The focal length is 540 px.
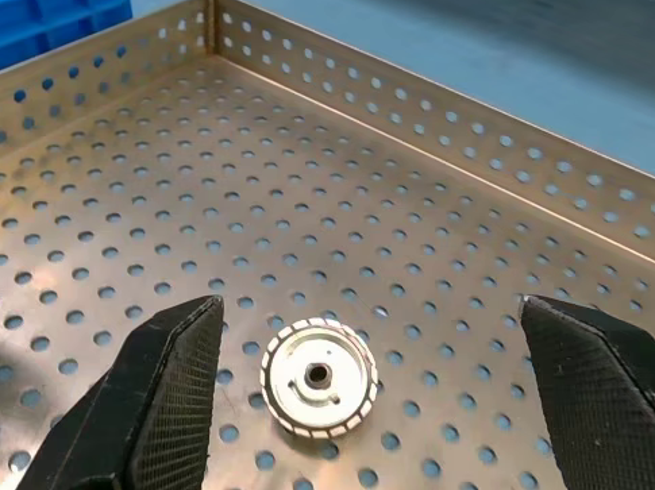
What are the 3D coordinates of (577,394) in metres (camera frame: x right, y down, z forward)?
(0.039, 0.023, 0.082)

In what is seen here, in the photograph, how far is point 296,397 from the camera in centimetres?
16.4

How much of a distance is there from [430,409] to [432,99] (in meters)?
0.160

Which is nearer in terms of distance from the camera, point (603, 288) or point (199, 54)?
point (603, 288)

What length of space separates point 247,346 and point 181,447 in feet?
0.412

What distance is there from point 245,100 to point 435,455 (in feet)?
0.709

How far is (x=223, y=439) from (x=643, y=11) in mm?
497

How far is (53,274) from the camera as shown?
20.6 centimetres

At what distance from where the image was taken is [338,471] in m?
0.170

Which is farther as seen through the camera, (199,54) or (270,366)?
(199,54)

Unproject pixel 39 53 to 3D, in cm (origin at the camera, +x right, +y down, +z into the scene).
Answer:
(-14.4, -9.6, 26.1)

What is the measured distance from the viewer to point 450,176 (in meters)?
0.281

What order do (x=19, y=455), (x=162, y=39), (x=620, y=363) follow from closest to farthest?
(x=620, y=363), (x=19, y=455), (x=162, y=39)

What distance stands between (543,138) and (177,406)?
0.233m

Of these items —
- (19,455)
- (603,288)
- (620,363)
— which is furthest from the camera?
(603,288)

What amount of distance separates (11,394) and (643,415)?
0.599 feet

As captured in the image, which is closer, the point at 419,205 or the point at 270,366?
the point at 270,366

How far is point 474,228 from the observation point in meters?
0.256

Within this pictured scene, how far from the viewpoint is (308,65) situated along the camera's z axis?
11.96 inches

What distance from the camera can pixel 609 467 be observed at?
7.2 centimetres

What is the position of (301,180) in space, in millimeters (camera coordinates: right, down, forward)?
(-13, -32, 264)

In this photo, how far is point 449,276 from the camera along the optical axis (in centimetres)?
23.4

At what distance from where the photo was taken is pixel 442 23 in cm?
39.8
